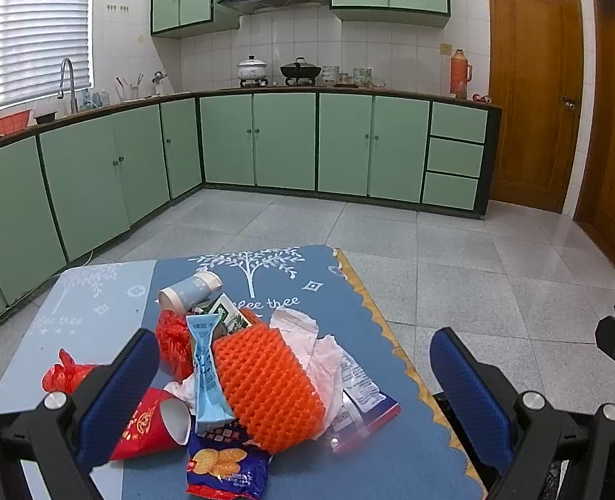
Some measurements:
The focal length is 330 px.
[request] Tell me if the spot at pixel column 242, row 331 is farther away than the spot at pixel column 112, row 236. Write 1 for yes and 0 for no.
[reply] 0
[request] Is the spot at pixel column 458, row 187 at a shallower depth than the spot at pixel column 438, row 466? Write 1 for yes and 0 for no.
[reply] 0
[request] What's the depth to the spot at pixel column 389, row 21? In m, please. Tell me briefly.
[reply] Somewhere near 2.00 meters.
